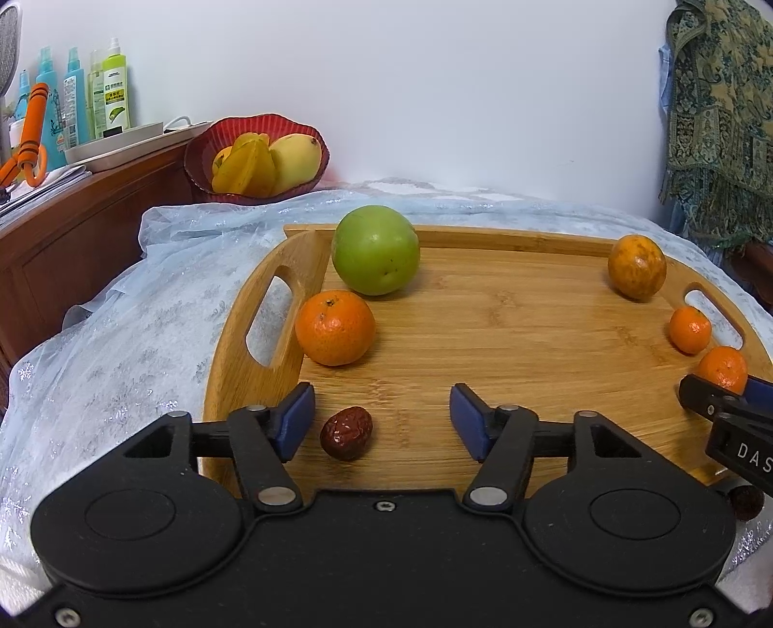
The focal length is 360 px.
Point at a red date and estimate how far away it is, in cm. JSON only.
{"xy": [347, 433], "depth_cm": 14.0}
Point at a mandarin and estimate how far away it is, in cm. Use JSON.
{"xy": [335, 327], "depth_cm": 17.6}
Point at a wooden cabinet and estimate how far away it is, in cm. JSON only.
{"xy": [82, 242], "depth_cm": 27.9}
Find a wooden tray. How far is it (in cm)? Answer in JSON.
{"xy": [508, 338], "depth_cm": 21.3}
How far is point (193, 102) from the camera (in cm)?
55.0
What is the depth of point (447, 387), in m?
0.182
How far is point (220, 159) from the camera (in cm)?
45.5
